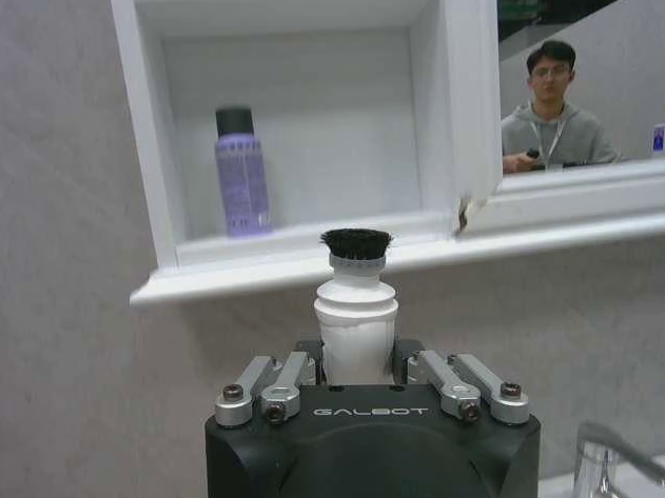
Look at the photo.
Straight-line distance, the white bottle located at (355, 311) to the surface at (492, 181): 10 inches.
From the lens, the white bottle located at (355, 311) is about 8 inches away.
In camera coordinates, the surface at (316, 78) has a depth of 18 inches.
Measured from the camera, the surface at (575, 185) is 15 inches away.
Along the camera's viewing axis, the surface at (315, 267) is 14 inches out.
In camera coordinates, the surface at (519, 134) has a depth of 16 inches.
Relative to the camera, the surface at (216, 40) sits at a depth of 17 inches.
